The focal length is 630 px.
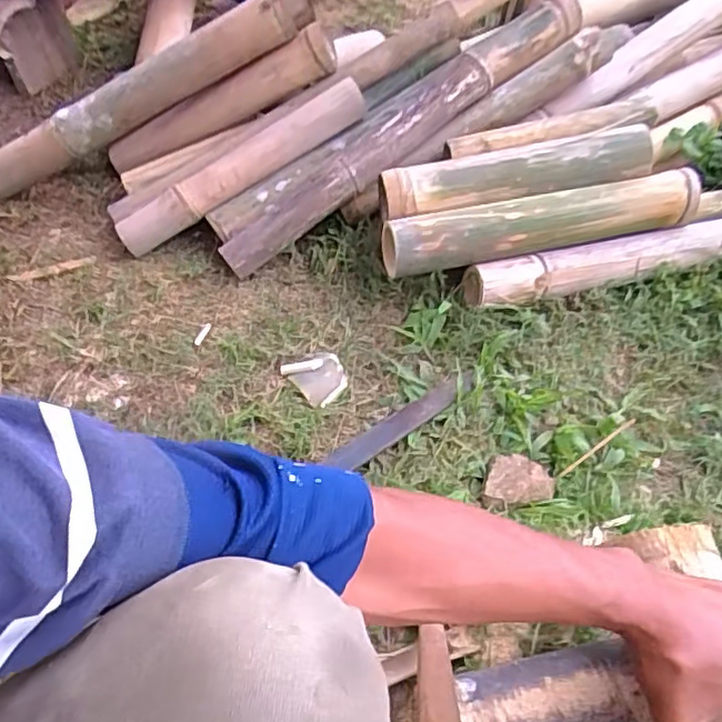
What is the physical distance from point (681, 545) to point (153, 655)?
0.443m

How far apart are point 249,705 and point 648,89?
1068 millimetres

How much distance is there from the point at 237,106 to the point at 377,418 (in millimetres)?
569

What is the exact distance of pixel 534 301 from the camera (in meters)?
0.883

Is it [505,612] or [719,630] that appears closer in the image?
[505,612]

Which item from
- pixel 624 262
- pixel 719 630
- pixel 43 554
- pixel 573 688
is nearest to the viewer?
pixel 43 554

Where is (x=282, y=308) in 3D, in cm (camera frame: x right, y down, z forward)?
(-11.5, -6.9, 92.0)

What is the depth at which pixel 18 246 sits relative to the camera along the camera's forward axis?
995mm

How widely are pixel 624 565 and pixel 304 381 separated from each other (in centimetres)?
50.0

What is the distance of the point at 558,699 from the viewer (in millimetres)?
492

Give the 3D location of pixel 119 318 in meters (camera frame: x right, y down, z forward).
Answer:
(-0.342, -0.054, 0.885)

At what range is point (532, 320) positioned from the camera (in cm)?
87.4

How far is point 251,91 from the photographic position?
40.25 inches

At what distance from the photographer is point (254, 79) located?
1006 mm

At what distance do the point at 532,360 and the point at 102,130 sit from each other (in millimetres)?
722

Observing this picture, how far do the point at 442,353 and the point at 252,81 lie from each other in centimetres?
52.0

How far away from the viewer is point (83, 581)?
0.738ft

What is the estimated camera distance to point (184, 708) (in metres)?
0.185

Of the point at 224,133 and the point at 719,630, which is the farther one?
the point at 224,133

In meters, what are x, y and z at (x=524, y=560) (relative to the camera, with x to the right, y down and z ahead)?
(0.095, 0.119, 0.359)

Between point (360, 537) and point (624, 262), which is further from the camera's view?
point (624, 262)

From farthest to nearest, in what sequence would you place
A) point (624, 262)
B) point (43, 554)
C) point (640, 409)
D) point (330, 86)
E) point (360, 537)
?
1. point (330, 86)
2. point (624, 262)
3. point (640, 409)
4. point (360, 537)
5. point (43, 554)

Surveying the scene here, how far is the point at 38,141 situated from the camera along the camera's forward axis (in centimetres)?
100.0
